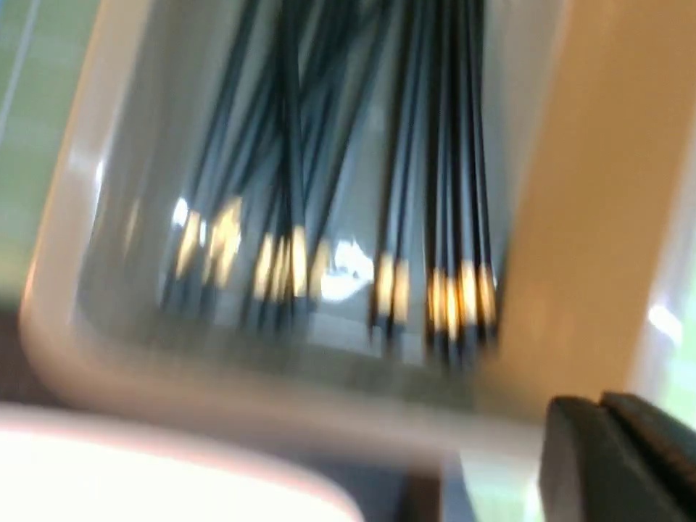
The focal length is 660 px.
Q: Estimate the real-world distance between point (214, 199) and the brown tub located at (576, 218).
A: Looks like 0.161 m.
Q: Estimate the real-world distance between point (16, 214) and point (106, 66).
A: Looks like 0.111 m.
Q: Estimate the real-world distance between point (420, 64) and point (19, 92).
A: Looks like 0.174 m.
Q: Estimate the real-world distance between point (692, 293) and point (124, 328).
A: Looks like 0.291 m.
Q: checking depth order, point (692, 293) or point (16, 214) nearer the camera?
A: Point (16, 214) is the nearer one.
Q: Work out how far point (106, 66) is from the camera's viewpoint.
A: 0.199 m from the camera.
Q: Depth reading at point (19, 92)?
A: The camera is 0.279 m from point (19, 92).
Q: Compare point (124, 328) with point (214, 199): which one is closer to the camera?
A: That's point (124, 328).
